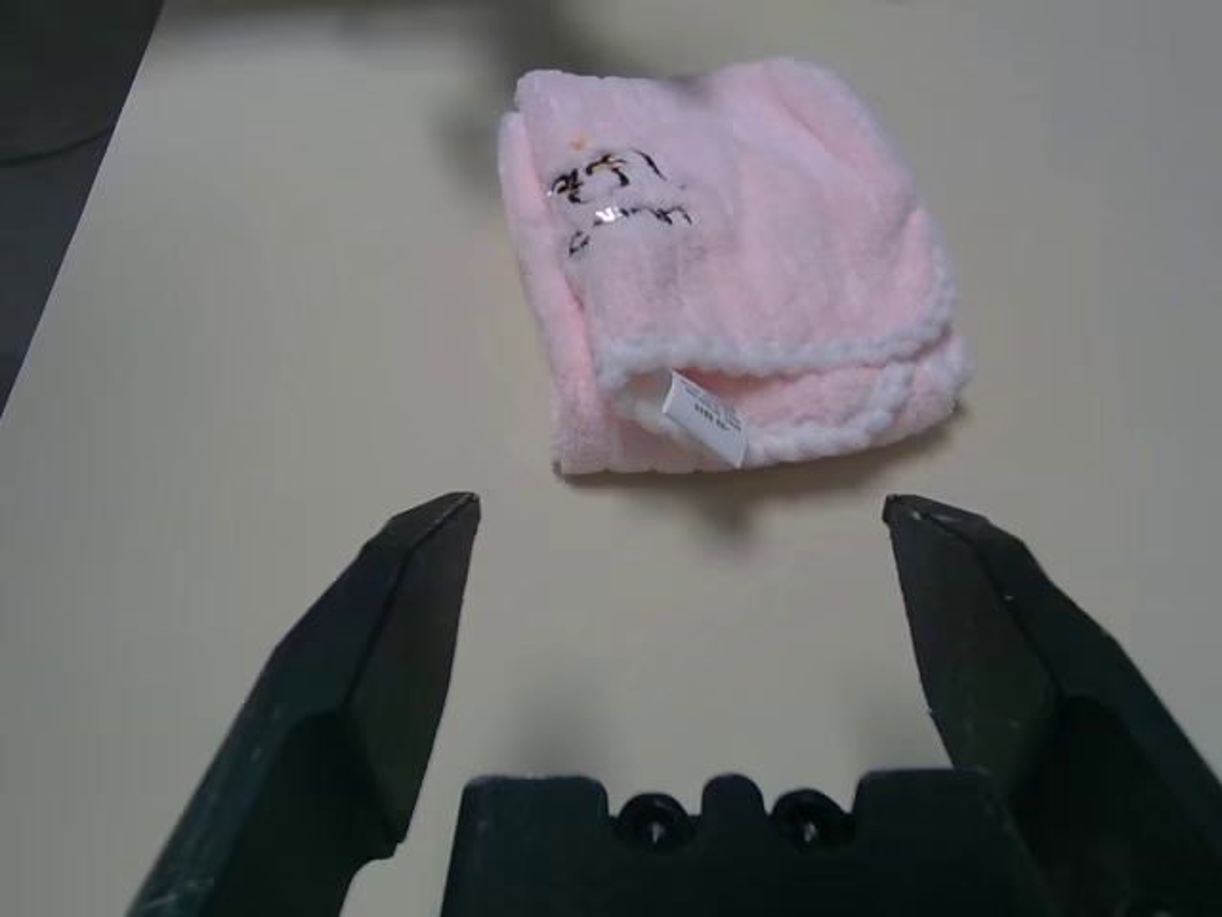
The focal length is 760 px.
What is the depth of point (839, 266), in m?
0.22
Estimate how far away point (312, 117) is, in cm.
29.5
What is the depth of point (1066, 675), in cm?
7.8
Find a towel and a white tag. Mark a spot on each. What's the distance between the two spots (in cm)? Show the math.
Towel: pixel (722, 228), depth ≈ 22.0 cm
White tag: pixel (690, 405), depth ≈ 18.0 cm
Offset across the image ≈ 5.7 cm
Depth offset = 22.0 − 18.0 = 4.0 cm
Distance = √(offset across the image² + depth offset²) = √(5.7² + 4.0²) = 7.0 cm
